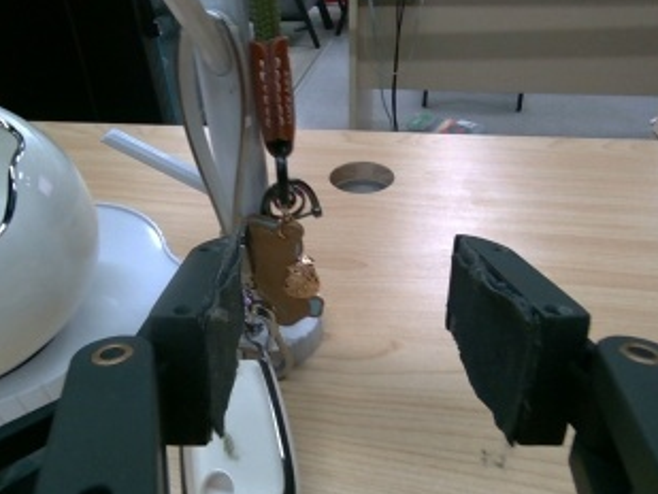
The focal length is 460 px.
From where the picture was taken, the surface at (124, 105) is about 1.37 m away.
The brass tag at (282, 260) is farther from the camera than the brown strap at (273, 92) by 0.03 m.
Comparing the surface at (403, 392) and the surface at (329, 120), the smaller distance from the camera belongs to the surface at (403, 392).
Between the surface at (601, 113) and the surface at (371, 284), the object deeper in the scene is the surface at (601, 113).
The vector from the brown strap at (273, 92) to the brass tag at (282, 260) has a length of 0.07 m.
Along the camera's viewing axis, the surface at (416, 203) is 0.33 m out.
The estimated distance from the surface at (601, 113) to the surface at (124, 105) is 1.96 m.
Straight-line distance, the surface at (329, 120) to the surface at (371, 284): 1.96 m.
